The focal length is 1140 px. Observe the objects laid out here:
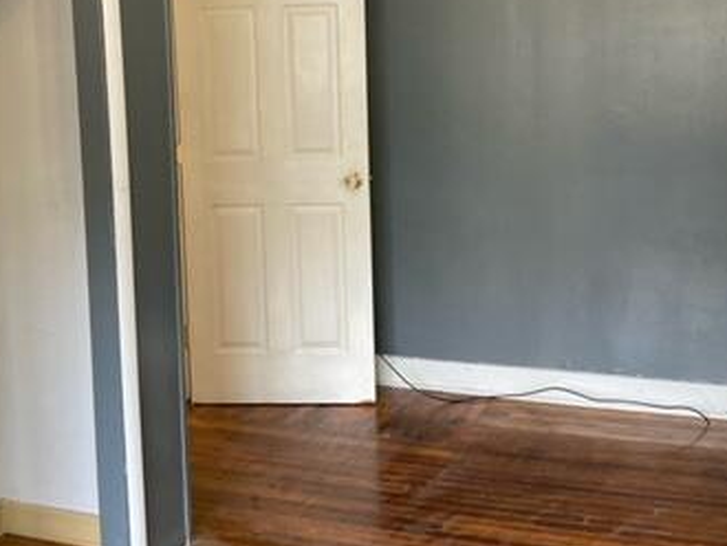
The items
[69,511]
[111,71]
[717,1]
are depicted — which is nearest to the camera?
[111,71]

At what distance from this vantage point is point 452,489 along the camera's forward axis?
3942 mm

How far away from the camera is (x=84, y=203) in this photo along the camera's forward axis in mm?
3050

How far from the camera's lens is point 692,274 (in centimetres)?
456

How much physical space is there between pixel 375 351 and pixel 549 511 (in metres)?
1.48

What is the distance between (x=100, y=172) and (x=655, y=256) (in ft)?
8.11

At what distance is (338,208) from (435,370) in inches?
34.0

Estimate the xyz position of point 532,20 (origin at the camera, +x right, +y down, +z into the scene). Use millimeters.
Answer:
(678, -1016, 4570)

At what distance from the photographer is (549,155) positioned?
4.65m

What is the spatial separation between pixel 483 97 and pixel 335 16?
70cm

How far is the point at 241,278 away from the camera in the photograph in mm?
4782

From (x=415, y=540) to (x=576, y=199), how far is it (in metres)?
1.72

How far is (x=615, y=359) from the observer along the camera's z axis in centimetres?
475

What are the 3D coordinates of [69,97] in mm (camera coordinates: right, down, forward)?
(-834, -496, 3172)

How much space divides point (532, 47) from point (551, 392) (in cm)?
144

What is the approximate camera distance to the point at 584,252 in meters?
4.70

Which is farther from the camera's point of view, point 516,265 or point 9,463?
point 516,265

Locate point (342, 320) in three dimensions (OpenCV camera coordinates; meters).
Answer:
(-0.09, 0.19, 4.80)

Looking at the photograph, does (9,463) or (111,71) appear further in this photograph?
(9,463)

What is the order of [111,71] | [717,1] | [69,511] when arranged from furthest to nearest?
[717,1], [69,511], [111,71]

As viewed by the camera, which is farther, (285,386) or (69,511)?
(285,386)

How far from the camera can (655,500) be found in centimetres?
385

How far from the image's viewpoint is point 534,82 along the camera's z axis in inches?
182
